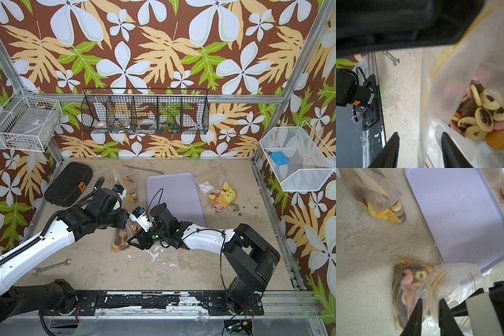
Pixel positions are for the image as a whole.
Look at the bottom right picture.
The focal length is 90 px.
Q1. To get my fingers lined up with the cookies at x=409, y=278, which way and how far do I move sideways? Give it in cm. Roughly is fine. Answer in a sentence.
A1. The sideways correction needed to align the end effector with the cookies at x=409, y=278 is 5 centimetres to the left.

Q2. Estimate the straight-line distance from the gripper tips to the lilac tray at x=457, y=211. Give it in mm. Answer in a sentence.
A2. The gap from the gripper tips to the lilac tray at x=457, y=211 is around 286 millimetres.

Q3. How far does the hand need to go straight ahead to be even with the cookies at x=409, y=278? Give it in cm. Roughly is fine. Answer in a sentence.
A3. Moving straight along its axis, the tool tip reaches the level of the cookies at x=409, y=278 after 10 centimetres.

